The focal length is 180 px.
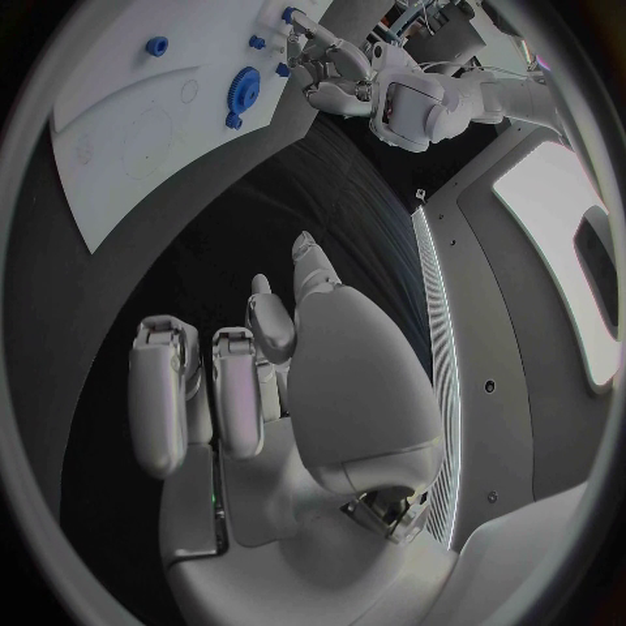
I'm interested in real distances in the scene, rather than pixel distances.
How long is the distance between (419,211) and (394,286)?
209.7 centimetres

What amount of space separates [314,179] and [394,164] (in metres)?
2.122

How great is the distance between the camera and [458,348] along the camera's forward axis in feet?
3.669

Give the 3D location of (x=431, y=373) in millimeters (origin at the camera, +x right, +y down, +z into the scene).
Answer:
(1040, 412, 1235)

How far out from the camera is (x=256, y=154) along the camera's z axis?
368 mm

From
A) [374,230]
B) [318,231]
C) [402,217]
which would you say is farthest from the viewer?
[402,217]

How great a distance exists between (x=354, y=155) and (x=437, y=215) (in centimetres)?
143.9

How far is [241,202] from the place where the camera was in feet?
1.949

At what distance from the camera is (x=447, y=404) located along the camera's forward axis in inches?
39.51

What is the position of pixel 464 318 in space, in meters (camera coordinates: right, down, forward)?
(1.363, 0.043, 1.164)

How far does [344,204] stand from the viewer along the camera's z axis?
1.102 meters

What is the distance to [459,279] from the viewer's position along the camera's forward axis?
1.354 metres

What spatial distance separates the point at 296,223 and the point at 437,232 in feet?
7.171

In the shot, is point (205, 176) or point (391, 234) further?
point (391, 234)

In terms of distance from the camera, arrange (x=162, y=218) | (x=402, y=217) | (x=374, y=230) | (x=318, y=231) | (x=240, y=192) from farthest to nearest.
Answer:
(x=402, y=217) > (x=374, y=230) > (x=318, y=231) > (x=240, y=192) > (x=162, y=218)

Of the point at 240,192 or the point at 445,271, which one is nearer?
the point at 240,192

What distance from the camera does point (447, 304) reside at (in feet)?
4.518

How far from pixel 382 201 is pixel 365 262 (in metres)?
1.112

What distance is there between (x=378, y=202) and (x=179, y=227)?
1.836 m

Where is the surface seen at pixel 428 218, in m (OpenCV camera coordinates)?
(1.838, -1.150, 2.164)

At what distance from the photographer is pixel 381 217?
1496 millimetres

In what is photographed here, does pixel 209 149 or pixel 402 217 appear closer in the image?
pixel 209 149

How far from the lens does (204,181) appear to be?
0.248 m
